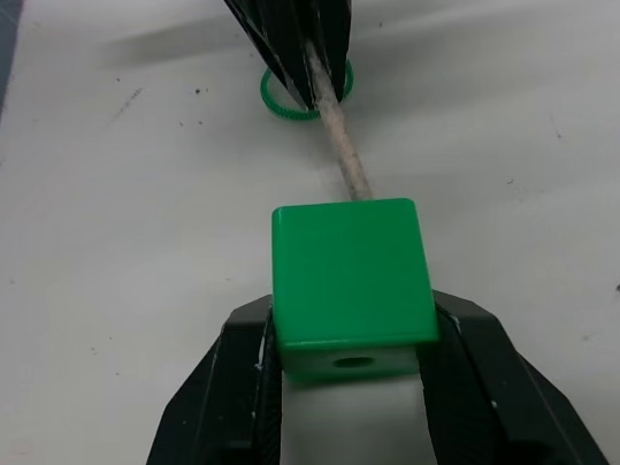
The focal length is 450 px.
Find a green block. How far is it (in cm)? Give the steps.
Location: (353, 299)
Endpoints: (273, 296), (429, 284)
Apparent size = sqrt((429 - 273)^2 + (296 - 284)^2) = 156 px
True size: about 2.8 cm
Depth = focal length * true size / apparent size = 450 * 2.8 / 156 = 8.1 cm
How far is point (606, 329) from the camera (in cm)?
10.3
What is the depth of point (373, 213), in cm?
8.6
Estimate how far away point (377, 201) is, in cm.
8.7
